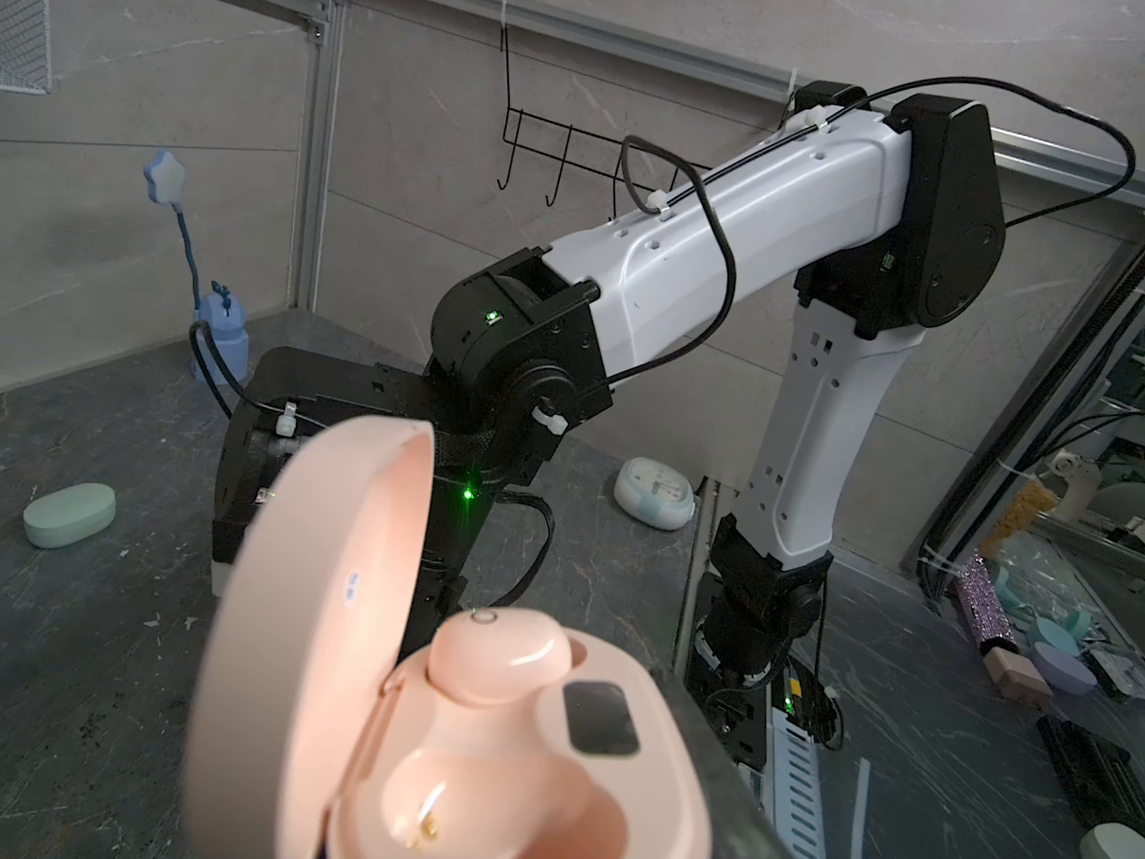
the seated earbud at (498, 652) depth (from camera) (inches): 3
